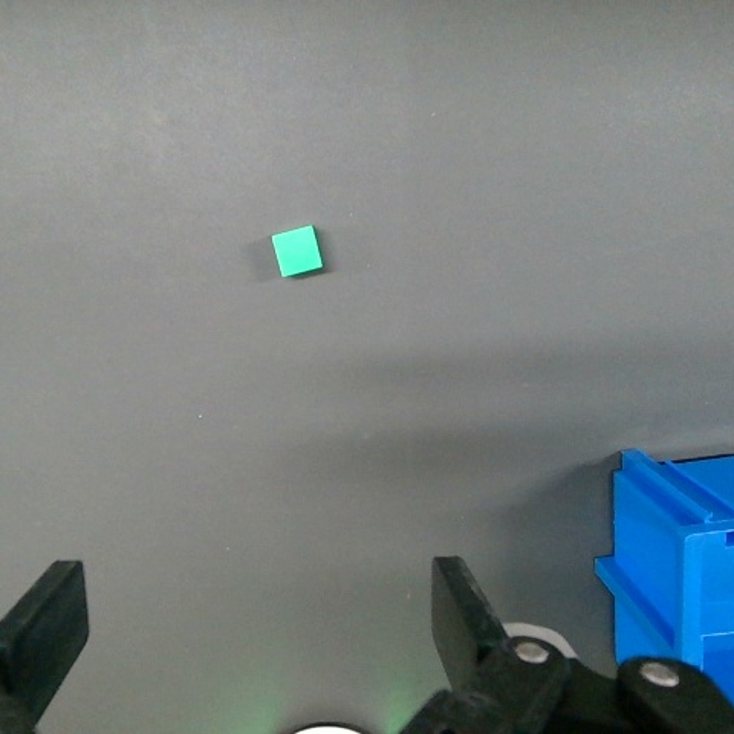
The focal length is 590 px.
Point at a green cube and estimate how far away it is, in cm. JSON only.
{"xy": [298, 253], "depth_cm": 50.6}
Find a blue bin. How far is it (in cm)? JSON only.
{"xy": [693, 572], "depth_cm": 44.1}
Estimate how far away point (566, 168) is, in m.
0.50
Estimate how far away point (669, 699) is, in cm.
9.0
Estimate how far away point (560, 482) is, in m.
0.57
